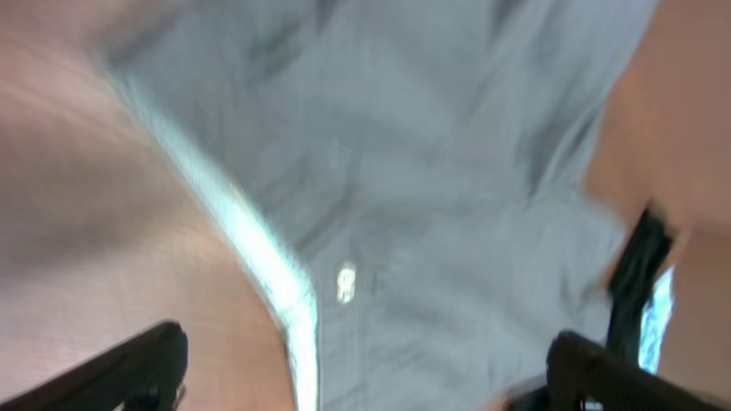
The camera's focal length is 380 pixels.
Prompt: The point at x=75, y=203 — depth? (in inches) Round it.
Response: 7 in

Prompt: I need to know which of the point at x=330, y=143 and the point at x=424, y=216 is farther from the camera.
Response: The point at x=424, y=216

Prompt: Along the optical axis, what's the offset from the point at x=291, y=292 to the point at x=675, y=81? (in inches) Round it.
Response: 10 in

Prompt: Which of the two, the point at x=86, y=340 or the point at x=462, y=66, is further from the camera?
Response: The point at x=462, y=66

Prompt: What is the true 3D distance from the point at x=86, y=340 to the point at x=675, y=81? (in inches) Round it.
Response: 28 in

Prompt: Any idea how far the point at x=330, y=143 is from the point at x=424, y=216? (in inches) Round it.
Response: 4 in

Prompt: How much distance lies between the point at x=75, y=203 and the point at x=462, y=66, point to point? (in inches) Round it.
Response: 11 in

